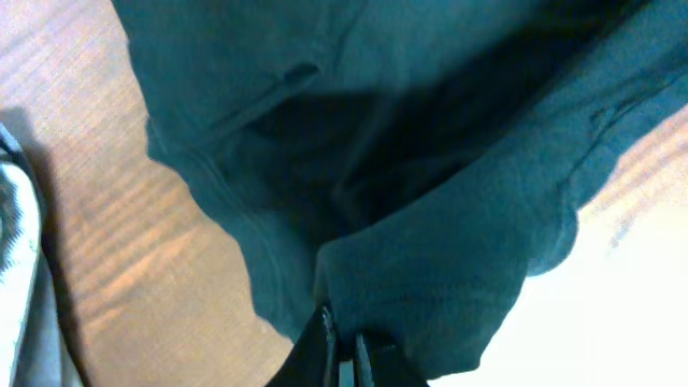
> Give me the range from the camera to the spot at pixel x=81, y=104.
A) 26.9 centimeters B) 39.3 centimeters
A) 26.9 centimeters
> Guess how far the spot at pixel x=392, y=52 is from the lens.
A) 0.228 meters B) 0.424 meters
A) 0.228 meters
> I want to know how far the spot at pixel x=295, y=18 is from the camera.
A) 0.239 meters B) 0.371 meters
A) 0.239 meters
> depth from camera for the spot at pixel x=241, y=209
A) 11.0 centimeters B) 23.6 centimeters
B) 23.6 centimeters
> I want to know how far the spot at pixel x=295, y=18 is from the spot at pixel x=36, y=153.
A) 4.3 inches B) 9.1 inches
B) 9.1 inches
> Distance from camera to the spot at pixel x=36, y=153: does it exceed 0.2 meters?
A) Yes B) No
A) Yes
